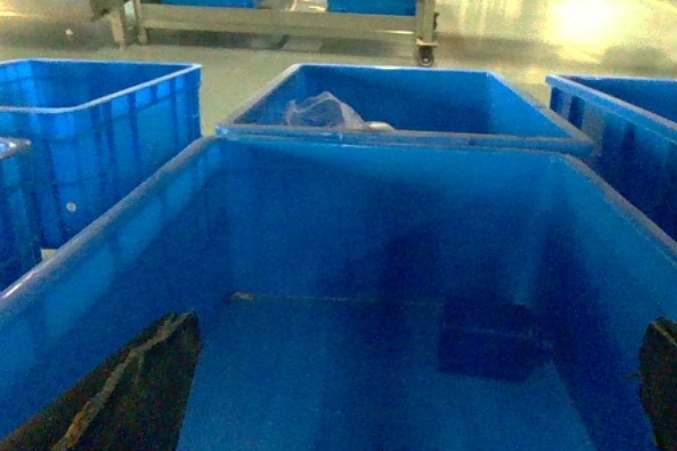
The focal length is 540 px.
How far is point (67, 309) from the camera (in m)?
0.25
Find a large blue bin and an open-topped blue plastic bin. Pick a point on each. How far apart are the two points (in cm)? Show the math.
Large blue bin: pixel (317, 303), depth ≈ 50.5 cm
Open-topped blue plastic bin: pixel (474, 93), depth ≈ 90.7 cm
Offset across the image ≈ 36.4 cm
Depth offset = 90.7 - 50.5 = 40.2 cm
Straight-line distance = √(offset across the image² + depth offset²) = √(36.4² + 40.2²) = 54.2 cm
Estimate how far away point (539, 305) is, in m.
0.47
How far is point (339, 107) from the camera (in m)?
0.70
